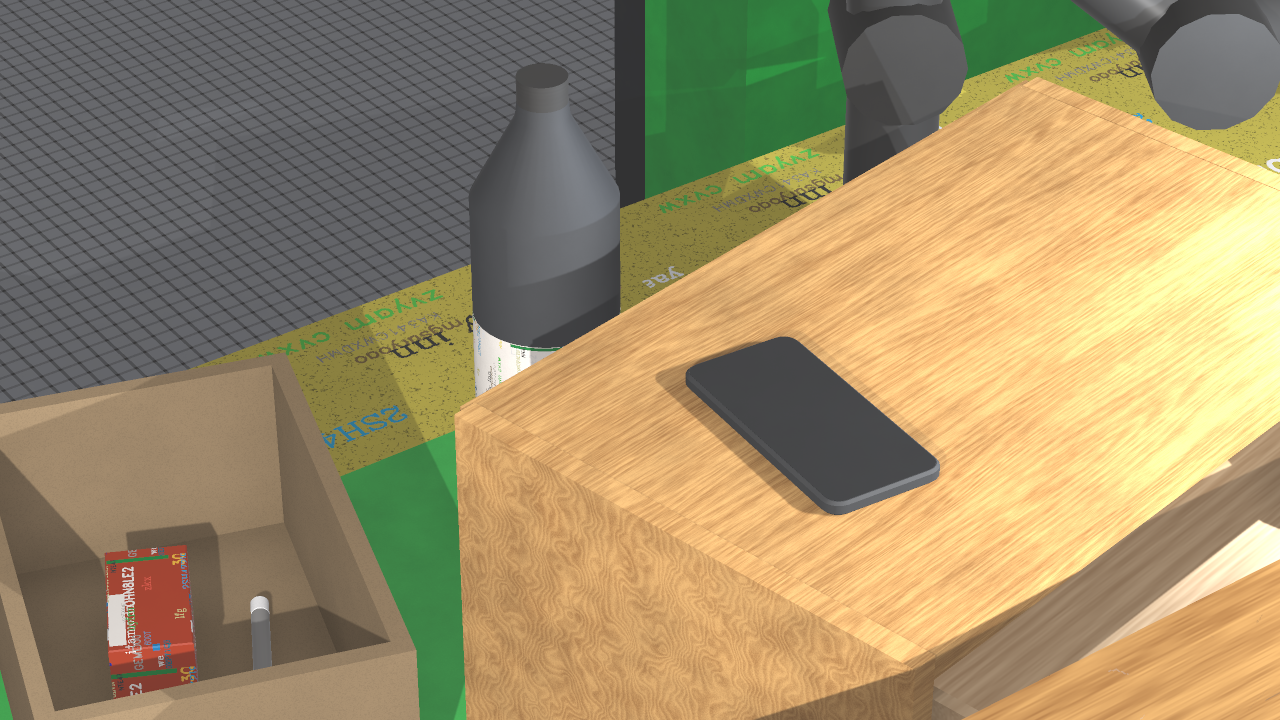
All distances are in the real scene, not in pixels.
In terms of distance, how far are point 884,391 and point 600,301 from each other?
25.7 cm

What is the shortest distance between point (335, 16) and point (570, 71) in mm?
371

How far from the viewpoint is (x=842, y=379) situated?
5.281ft

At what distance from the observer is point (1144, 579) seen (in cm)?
166.9

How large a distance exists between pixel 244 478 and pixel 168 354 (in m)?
1.79

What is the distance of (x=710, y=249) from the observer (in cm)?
220.8

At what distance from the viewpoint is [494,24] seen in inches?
171.94

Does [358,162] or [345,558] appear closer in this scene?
[345,558]

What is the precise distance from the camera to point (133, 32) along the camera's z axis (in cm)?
434.7

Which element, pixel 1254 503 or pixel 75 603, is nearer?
pixel 1254 503

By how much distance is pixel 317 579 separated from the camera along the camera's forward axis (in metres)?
1.84

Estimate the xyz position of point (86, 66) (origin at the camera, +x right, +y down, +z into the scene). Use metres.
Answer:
(-0.757, -0.401, 4.264)

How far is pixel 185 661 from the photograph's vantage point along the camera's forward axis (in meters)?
1.75

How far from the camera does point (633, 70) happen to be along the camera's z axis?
146.81 inches

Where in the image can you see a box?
(150, 620)

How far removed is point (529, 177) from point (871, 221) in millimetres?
196

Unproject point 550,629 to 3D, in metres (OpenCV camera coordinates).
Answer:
(-0.046, 0.140, 1.617)
